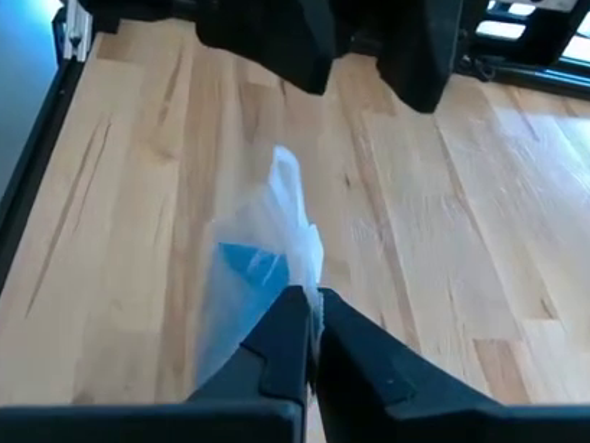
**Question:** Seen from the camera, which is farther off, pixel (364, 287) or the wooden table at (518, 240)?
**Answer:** the wooden table at (518, 240)

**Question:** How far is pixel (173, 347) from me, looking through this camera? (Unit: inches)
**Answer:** 11.1 in

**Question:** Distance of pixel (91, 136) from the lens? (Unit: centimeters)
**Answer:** 37.1 cm

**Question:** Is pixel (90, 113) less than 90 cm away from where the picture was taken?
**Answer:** yep

